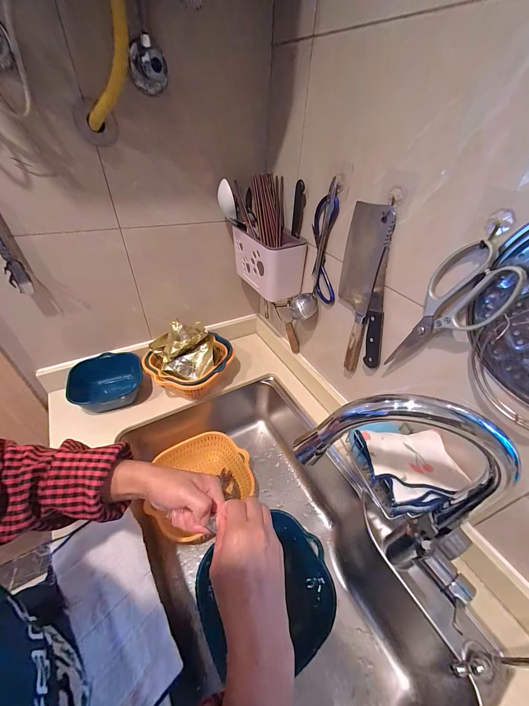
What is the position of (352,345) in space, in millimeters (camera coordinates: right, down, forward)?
(178, -15, 521)

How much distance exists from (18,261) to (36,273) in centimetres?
3.2

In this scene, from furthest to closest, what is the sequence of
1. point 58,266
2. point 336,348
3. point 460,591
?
point 336,348, point 58,266, point 460,591

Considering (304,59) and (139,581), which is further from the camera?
(304,59)

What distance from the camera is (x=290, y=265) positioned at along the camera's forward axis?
0.580 m

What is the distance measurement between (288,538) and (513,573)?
397mm

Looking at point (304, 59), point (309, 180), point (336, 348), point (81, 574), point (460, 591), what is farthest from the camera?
point (336, 348)

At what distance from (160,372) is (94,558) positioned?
13.66 inches

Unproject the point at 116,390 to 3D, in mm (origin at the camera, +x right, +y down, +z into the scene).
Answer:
(-389, 97, 729)

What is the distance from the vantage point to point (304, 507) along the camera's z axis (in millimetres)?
686

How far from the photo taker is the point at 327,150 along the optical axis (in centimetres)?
54.3

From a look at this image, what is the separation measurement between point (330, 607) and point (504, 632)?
0.271 metres

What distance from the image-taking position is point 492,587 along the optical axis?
399mm

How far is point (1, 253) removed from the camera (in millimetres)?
501

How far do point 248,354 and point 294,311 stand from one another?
291 mm

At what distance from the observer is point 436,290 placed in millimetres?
363

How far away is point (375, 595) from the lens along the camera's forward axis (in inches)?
21.49

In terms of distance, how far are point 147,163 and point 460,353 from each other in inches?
26.11

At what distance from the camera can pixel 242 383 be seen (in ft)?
2.440

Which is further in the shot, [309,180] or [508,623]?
[309,180]

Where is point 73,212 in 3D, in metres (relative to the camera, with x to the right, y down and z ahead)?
(-0.353, -0.263, 0.523)

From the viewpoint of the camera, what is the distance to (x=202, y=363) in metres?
0.659

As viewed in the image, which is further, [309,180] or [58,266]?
[309,180]
